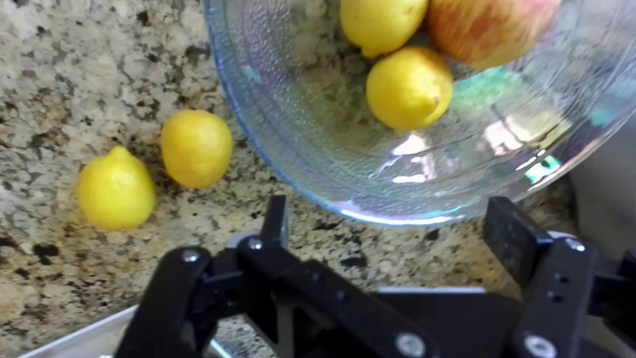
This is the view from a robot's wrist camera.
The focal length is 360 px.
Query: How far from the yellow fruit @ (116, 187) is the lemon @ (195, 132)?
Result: 7.8 cm
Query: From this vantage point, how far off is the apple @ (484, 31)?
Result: 22.6 cm
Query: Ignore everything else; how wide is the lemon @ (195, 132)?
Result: 5.2 cm
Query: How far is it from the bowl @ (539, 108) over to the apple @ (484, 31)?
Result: 12.2 cm
